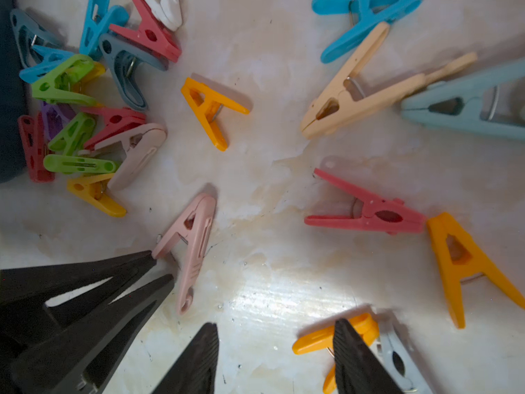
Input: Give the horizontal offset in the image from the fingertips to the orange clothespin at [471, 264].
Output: 3.5 inches to the right
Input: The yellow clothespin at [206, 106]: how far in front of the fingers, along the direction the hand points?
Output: 3.7 inches
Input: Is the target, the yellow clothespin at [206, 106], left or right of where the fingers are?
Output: left
